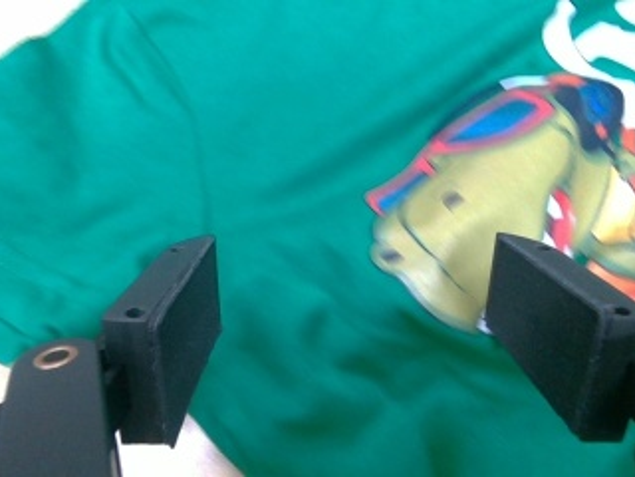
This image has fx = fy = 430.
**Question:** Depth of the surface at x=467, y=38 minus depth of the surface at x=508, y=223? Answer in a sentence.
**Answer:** How much farther the surface at x=467, y=38 is than the surface at x=508, y=223 from the camera: 6.5 centimeters.

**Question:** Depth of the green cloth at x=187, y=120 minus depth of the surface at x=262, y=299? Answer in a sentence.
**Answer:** How much farther the green cloth at x=187, y=120 is than the surface at x=262, y=299 from the camera: 2.4 centimeters.

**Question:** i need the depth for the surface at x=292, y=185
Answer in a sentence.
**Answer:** The surface at x=292, y=185 lies at roughly 14.6 centimeters from the camera.

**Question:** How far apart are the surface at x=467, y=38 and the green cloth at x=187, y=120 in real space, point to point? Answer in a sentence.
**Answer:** The estimated distance from the green cloth at x=187, y=120 to the surface at x=467, y=38 is 11.1 centimeters.

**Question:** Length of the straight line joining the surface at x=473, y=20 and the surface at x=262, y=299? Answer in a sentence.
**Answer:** The surface at x=473, y=20 and the surface at x=262, y=299 sit about 13.5 centimeters from each other.

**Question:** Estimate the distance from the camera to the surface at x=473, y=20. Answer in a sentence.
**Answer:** The distance between the lens and the surface at x=473, y=20 is 17.0 centimeters.

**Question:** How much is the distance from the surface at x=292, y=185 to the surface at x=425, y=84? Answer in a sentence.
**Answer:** Taking depth into account, the surface at x=292, y=185 and the surface at x=425, y=84 are 6.3 centimeters apart.

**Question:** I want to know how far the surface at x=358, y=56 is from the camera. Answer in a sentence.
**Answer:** The z-distance from the camera to the surface at x=358, y=56 is 16.7 centimeters.

